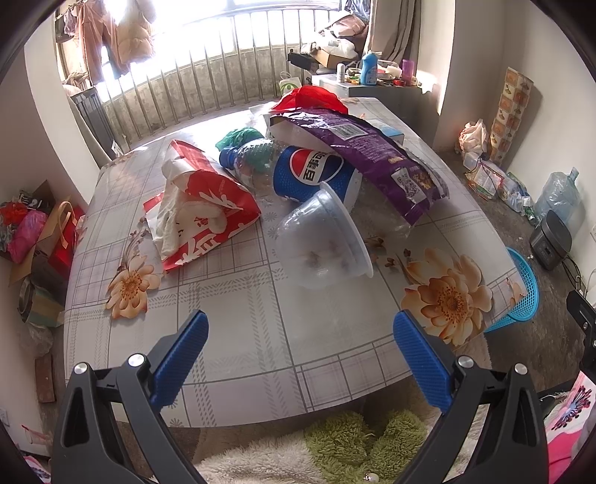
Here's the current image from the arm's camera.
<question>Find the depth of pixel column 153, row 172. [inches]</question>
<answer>Close to 13.9 in.</answer>
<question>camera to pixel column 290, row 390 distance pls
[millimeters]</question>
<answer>Pixel column 290, row 390 sits about 150 mm away.</answer>
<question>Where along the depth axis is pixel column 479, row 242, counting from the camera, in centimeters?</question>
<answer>Somewhere near 22.0 cm.</answer>
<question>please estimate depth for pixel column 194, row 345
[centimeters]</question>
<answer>It's about 8.9 cm away.</answer>
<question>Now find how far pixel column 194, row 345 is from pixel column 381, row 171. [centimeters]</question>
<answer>I get 17.6 cm.</answer>
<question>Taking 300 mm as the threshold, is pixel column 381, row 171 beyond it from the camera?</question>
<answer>No.</answer>
